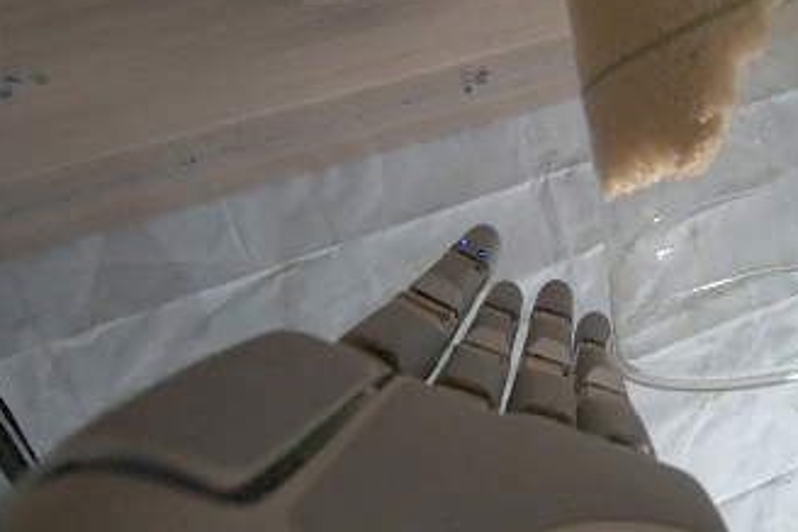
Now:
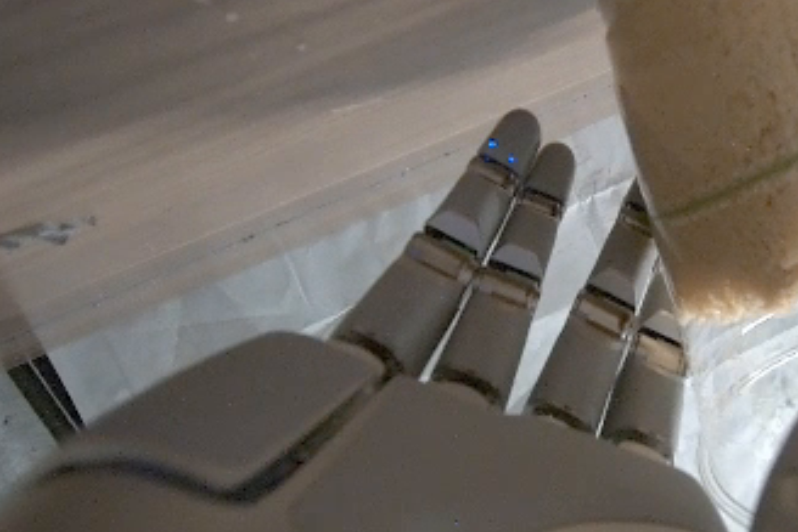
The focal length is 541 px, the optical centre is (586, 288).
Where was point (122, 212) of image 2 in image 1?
[72, 79]
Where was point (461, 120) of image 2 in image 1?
[426, 55]
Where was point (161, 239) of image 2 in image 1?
[102, 134]
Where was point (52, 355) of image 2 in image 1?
out of view
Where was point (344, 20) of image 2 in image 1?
out of view
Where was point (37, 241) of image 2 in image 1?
out of view
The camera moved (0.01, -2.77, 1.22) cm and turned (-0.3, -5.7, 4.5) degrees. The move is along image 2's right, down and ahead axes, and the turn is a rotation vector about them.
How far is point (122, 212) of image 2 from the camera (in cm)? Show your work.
Same point in image 1: (72, 79)
Lens distortion: small, but non-square pixels can throw off triangulation
Depth by eye ≈ 17.6 cm
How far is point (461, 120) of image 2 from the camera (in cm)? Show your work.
Same point in image 1: (426, 55)
Lens distortion: small, but non-square pixels can throw off triangulation
Depth by eye ≈ 26.4 cm
